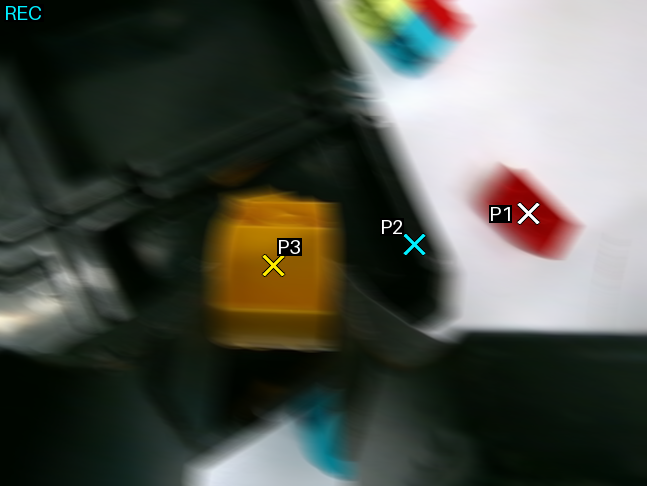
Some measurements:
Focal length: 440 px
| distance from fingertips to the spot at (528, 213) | 8.9 inches |
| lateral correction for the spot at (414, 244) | right by 3.0 inches |
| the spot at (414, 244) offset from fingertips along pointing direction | 2.9 inches |
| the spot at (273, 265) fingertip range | 0.5 inches |
